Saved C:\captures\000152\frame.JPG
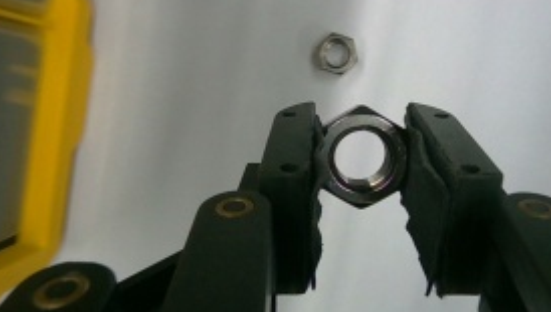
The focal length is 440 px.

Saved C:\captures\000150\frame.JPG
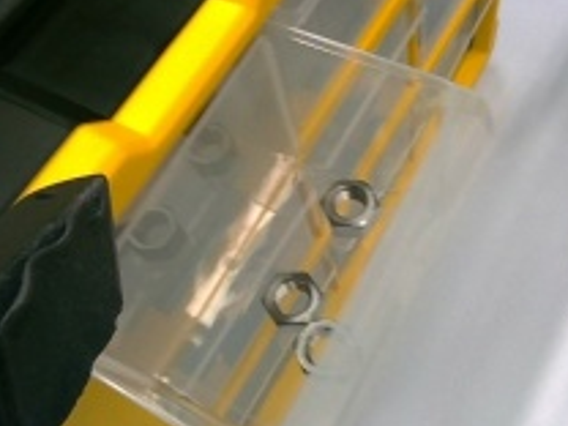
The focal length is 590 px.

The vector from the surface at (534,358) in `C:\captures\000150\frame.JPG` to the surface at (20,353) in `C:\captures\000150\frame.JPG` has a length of 402mm.
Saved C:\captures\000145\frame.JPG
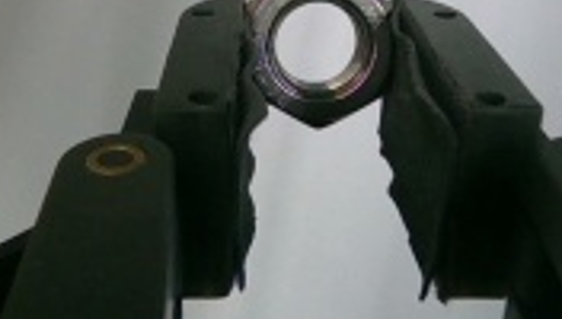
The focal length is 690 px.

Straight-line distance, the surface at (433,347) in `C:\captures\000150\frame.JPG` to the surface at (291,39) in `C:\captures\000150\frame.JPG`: 297mm.
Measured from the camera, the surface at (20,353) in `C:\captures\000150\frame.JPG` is 73mm away.
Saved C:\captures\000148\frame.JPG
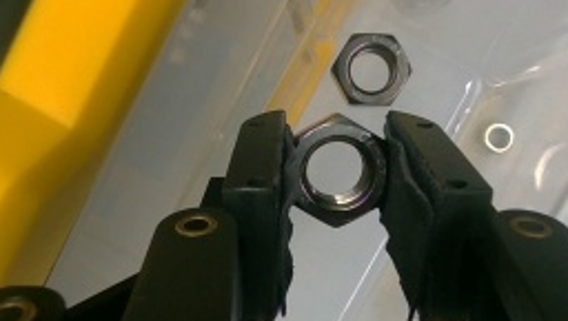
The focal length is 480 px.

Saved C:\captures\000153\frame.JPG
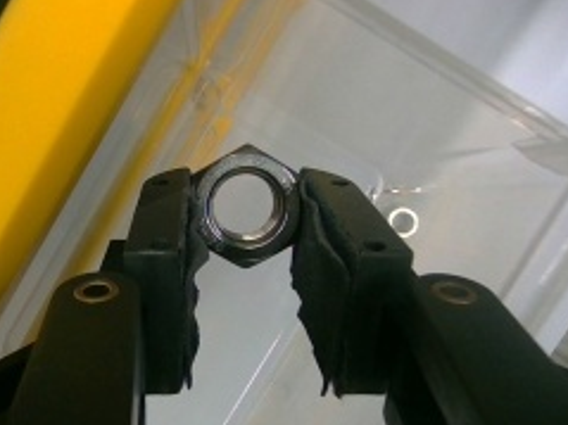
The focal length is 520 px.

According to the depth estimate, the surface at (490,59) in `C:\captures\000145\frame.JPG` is 92mm from the camera.
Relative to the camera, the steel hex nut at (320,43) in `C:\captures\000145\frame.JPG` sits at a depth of 257mm.
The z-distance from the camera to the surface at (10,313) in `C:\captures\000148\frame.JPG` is 62mm.
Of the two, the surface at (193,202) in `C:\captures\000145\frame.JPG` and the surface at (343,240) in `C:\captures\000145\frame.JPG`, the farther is the surface at (343,240) in `C:\captures\000145\frame.JPG`.
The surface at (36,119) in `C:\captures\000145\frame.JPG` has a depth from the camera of 257mm.
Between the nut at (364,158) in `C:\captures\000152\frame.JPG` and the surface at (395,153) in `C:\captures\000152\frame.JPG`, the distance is 145mm.
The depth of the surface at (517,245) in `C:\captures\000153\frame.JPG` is 396mm.
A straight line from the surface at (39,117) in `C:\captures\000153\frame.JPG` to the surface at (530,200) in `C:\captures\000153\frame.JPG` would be 394mm long.
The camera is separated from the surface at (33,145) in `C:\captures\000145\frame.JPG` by 260mm.
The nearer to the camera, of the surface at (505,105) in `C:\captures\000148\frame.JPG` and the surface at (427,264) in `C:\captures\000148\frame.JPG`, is the surface at (427,264) in `C:\captures\000148\frame.JPG`.
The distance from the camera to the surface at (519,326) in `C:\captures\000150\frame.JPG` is 418mm.
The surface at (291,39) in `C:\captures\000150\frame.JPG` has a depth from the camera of 193mm.
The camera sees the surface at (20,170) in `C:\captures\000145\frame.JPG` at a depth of 262mm.
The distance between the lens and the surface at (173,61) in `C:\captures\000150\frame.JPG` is 175mm.
